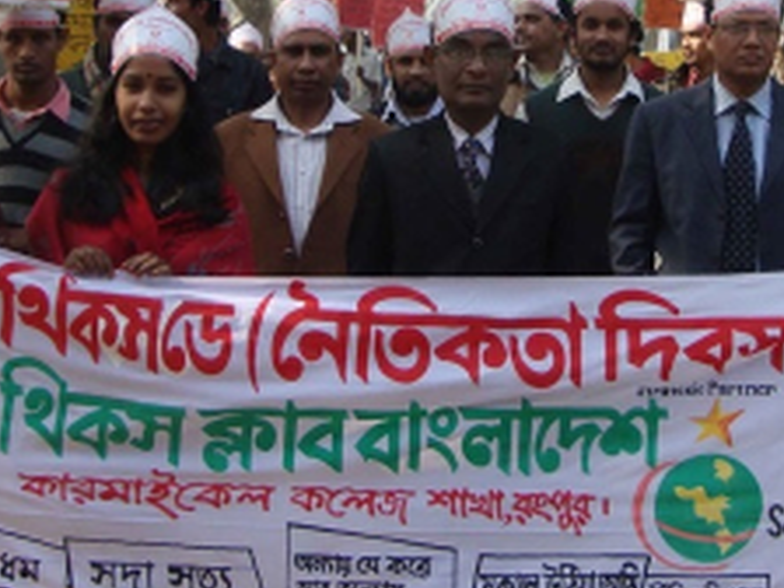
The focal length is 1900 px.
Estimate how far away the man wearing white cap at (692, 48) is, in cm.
830.5
